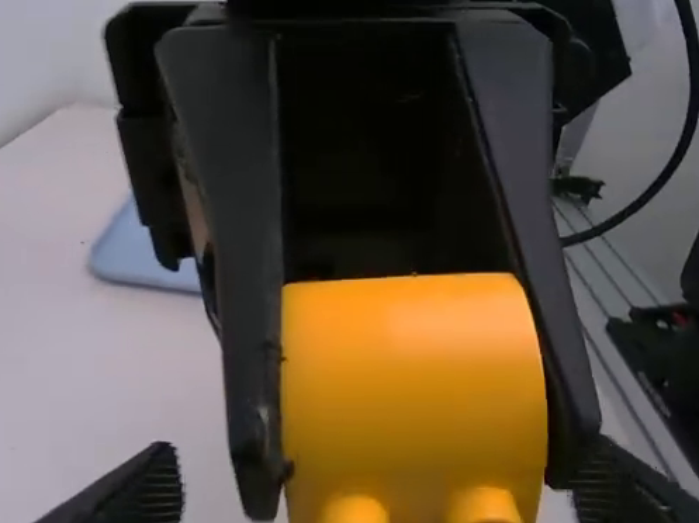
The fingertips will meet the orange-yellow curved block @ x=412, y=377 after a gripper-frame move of 0.4 cm to the right, 3.3 cm up and 1.8 cm back.
